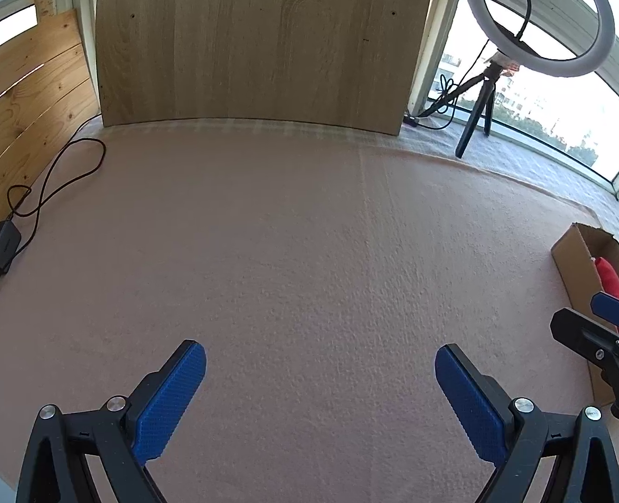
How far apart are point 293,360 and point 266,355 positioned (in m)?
0.022

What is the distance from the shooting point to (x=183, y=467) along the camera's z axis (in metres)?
0.149

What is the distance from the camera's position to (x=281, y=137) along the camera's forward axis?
39.4 centimetres

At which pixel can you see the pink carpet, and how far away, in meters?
[319, 240], 0.284 meters

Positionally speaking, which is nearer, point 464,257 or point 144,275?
point 144,275

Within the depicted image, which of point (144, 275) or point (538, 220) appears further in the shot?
point (538, 220)

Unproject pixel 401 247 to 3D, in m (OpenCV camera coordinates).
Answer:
(0.097, -0.005, 0.290)

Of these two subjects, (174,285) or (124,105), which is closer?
(174,285)

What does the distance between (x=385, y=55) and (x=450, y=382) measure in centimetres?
43.1

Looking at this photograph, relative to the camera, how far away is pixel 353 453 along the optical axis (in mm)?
170

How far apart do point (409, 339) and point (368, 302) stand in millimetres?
50

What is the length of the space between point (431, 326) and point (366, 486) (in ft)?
0.496

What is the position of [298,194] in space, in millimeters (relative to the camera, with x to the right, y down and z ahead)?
(-13, -65, 322)

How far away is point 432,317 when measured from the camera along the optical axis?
0.244 meters

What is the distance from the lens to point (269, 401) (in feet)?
0.625

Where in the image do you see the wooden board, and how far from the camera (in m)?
(254, 32), 0.323 m

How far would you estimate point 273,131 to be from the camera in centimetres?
40.4

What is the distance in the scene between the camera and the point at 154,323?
8.48 inches

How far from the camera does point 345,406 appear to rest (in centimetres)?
19.2
